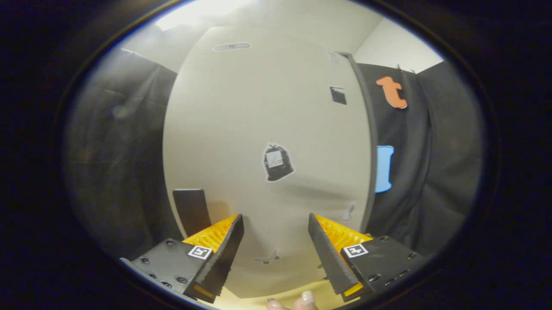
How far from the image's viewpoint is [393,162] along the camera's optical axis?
601 mm

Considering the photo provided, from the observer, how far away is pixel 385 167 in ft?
2.046

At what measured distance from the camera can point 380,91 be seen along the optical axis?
0.580 metres

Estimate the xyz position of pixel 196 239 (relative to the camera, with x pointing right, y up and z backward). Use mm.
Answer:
(-66, -71, -79)

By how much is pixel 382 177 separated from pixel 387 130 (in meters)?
0.302

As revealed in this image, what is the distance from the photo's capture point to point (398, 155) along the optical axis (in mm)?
585

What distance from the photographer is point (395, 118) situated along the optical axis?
0.571 metres

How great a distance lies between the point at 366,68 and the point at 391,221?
114.3cm

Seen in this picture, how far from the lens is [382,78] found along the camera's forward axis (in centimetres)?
55.1

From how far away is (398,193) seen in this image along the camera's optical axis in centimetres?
59.2

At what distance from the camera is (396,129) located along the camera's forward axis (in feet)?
1.891

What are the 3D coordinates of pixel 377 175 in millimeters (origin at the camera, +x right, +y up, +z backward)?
(537, -91, -644)

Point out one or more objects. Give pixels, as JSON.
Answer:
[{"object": "dark bag-shaped sticker", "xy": [277, 162]}, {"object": "faint butterfly", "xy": [268, 260]}, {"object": "small dark square", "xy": [338, 95]}, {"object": "grey strip", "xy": [372, 142]}, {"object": "door", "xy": [241, 129]}]
